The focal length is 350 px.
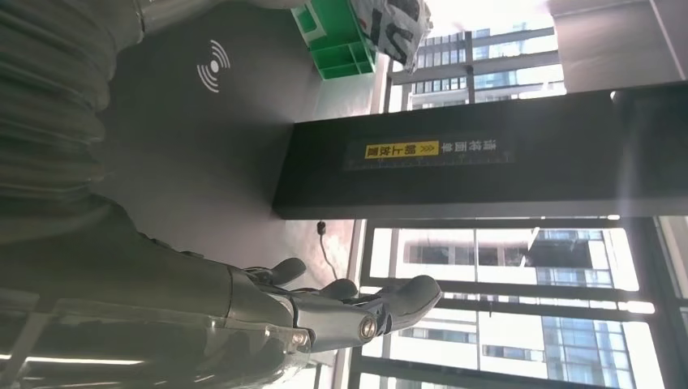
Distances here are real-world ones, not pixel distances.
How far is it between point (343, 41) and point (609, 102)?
379mm

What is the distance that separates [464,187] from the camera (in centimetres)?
36.3

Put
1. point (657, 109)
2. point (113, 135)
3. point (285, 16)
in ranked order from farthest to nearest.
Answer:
1. point (285, 16)
2. point (657, 109)
3. point (113, 135)

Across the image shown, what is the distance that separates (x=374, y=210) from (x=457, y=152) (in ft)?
0.363

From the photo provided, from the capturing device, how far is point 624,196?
1.013 feet

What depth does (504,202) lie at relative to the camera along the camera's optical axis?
343 mm

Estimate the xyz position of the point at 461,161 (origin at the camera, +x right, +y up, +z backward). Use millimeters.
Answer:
(128, 41, -377)

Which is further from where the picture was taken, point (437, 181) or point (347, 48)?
point (347, 48)

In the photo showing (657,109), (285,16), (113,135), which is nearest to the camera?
(113,135)

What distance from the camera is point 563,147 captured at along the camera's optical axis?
347 mm

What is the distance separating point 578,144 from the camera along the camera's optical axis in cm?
34.4

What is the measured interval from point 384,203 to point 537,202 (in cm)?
15.0

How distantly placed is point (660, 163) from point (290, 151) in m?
0.389

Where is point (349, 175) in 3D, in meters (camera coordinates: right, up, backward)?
(0.008, 0.028, -0.416)

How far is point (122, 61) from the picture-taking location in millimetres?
246

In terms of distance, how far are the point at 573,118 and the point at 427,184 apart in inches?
6.40

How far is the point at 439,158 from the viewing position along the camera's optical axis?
387 millimetres

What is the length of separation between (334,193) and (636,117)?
31.4 centimetres

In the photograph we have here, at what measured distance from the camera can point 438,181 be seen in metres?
0.376

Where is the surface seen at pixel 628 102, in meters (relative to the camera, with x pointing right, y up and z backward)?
(0.287, 0.098, -0.348)

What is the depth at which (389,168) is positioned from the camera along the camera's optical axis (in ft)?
1.326
